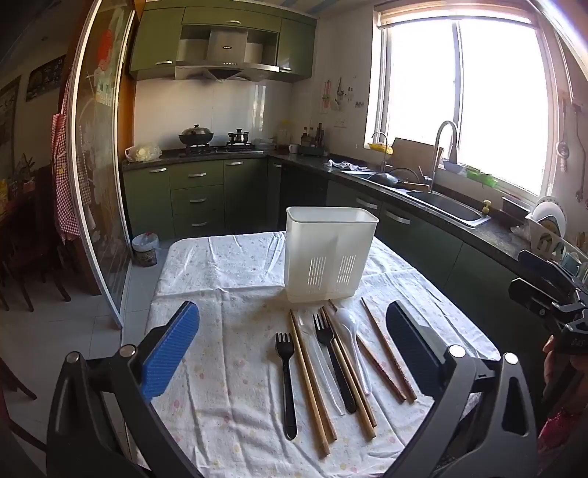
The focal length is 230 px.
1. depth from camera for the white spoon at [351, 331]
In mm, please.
322 mm
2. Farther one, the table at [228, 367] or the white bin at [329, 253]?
the white bin
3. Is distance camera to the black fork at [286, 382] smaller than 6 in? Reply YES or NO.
NO
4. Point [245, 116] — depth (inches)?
83.5 in
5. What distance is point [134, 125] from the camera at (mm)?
1594 mm
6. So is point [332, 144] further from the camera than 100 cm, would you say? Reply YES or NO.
YES
